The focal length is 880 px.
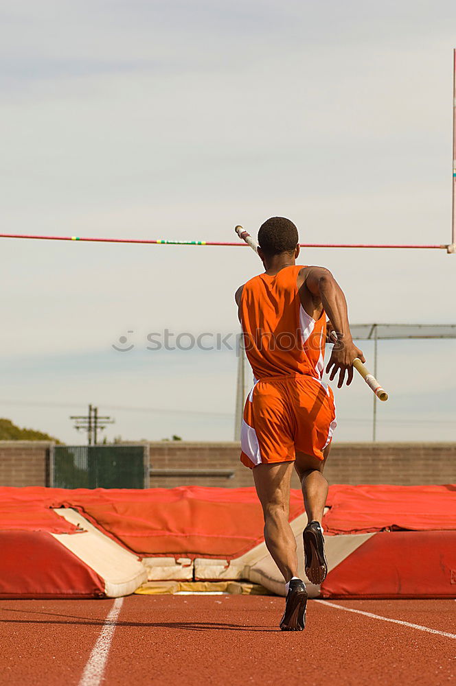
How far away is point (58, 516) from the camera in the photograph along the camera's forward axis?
8.59 m

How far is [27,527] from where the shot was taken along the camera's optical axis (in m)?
7.79

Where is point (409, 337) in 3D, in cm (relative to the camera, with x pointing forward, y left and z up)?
(1944, -403, 13)

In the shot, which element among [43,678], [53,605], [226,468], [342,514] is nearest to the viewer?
[43,678]

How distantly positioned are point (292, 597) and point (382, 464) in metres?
18.2

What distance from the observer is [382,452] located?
866 inches

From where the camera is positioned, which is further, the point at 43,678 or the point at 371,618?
the point at 371,618

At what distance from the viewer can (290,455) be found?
4594 millimetres

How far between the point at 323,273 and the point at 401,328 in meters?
15.2

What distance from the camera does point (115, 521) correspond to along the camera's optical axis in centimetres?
933

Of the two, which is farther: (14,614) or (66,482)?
(66,482)

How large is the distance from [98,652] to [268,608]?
2757mm

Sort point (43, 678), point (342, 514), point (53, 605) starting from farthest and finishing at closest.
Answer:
point (342, 514), point (53, 605), point (43, 678)

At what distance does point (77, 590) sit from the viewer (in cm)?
730

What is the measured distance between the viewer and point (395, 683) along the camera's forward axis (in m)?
2.99

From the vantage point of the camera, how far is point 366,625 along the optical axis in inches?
184

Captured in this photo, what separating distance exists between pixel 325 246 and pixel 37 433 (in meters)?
71.0

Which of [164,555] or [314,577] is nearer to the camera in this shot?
[314,577]

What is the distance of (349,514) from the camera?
332 inches

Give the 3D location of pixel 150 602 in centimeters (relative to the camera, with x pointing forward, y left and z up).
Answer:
(732, 65, -217)

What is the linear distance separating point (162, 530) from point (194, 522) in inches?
13.9

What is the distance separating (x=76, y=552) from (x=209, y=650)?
3.94 metres

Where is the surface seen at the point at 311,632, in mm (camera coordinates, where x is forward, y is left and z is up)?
(4320, -412, -1432)
